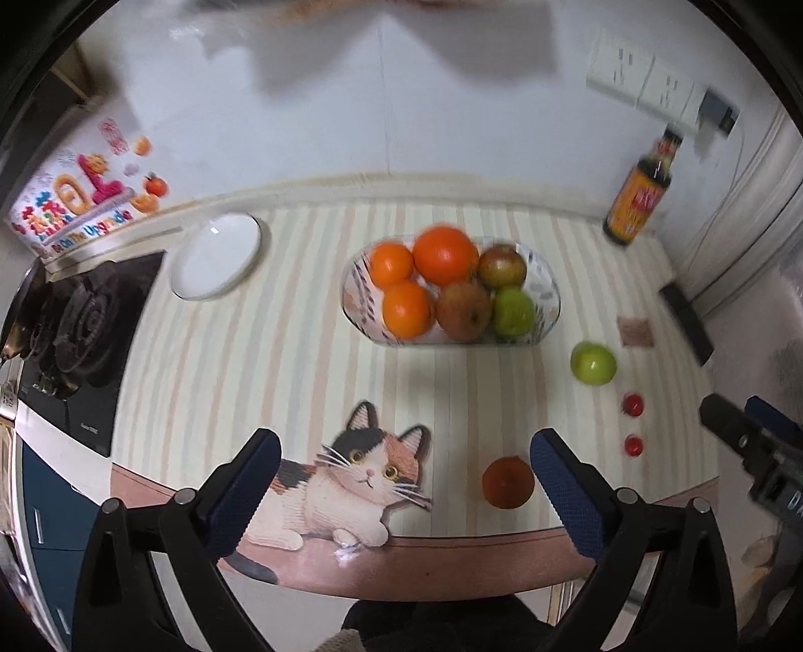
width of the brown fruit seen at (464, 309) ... 2.4 inches
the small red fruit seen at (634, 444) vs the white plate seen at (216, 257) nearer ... the small red fruit
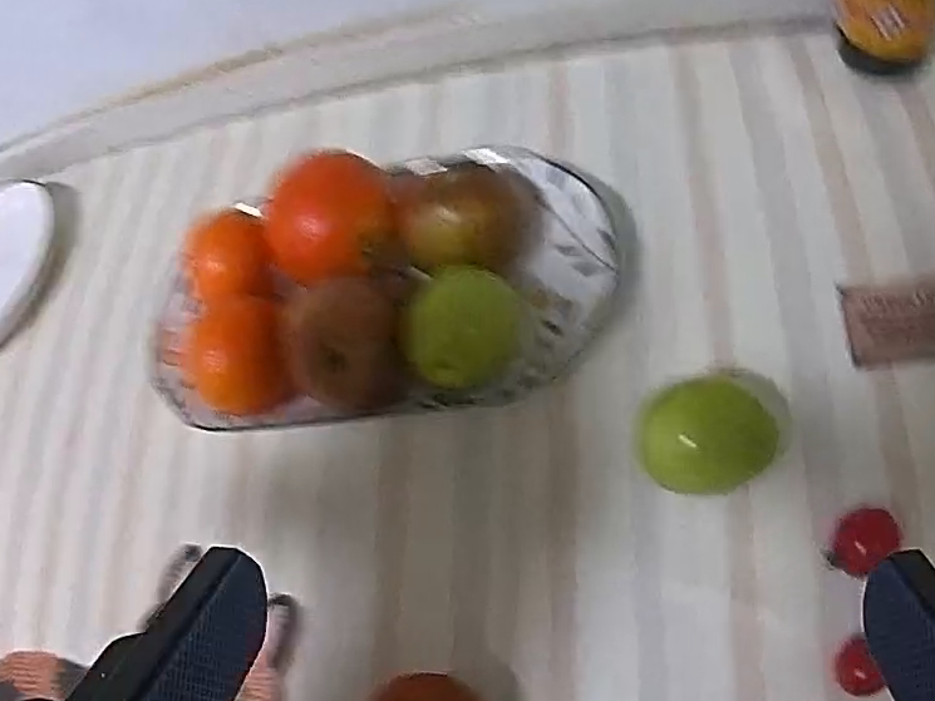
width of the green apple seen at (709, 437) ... 2.4 inches
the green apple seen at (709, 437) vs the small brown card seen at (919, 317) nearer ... the green apple
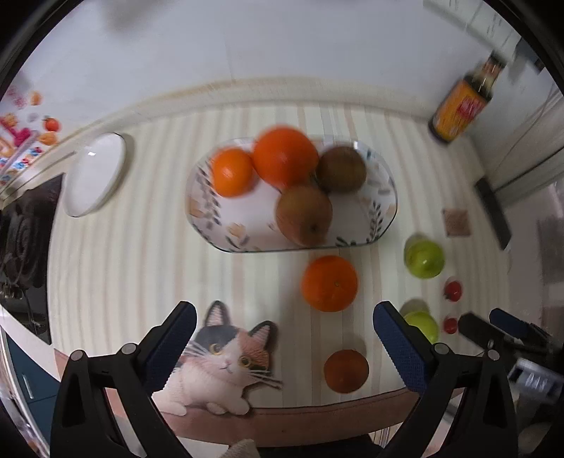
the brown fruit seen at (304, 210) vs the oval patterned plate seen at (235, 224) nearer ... the brown fruit
